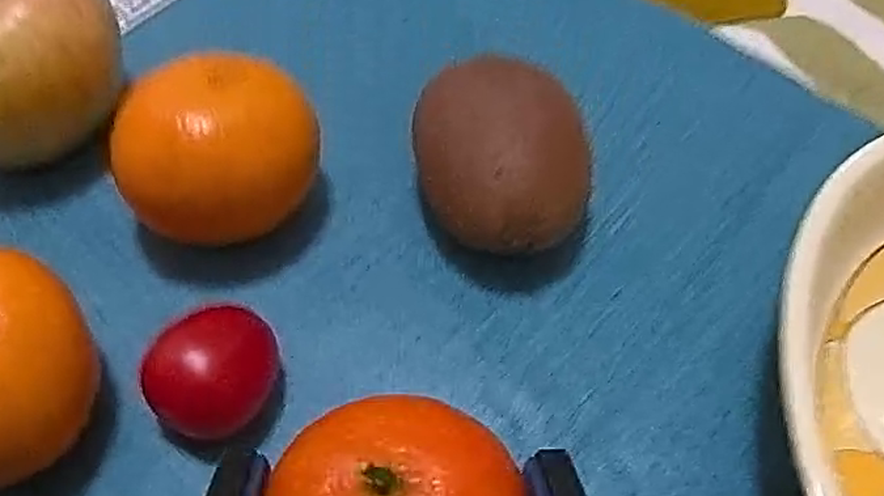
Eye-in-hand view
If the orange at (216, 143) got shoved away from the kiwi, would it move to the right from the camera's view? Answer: no
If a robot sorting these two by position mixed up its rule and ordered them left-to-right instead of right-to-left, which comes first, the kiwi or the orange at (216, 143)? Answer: the orange
